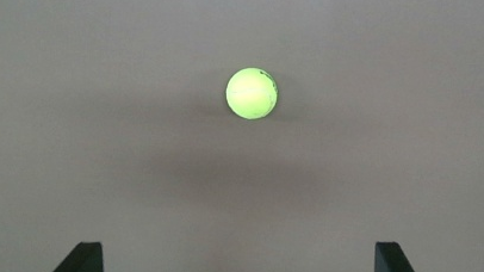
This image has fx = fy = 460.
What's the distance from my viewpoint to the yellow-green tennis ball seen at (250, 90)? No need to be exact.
roughly 58 cm
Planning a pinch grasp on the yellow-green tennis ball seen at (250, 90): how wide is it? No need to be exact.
roughly 6 cm
